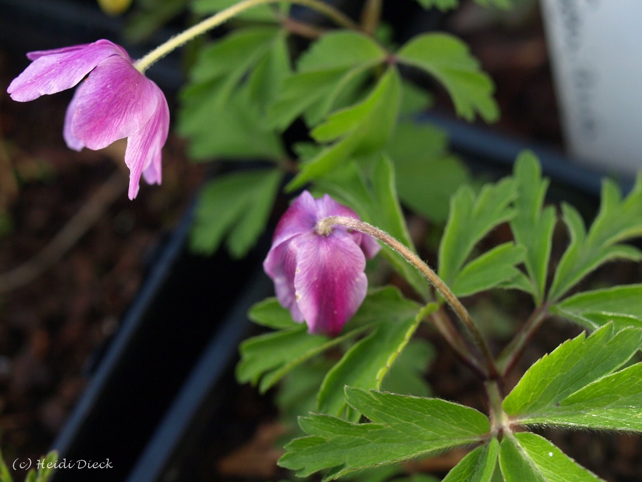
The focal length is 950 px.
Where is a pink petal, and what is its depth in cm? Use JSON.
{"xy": [59, 69], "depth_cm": 14.8}
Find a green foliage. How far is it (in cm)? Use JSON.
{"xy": [307, 345], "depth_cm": 17.1}
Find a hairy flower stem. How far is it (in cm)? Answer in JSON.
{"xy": [423, 271], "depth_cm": 15.0}
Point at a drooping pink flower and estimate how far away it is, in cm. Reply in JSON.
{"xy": [102, 103], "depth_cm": 14.7}
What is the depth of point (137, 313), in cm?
24.0
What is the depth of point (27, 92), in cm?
14.7
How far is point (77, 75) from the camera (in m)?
0.15
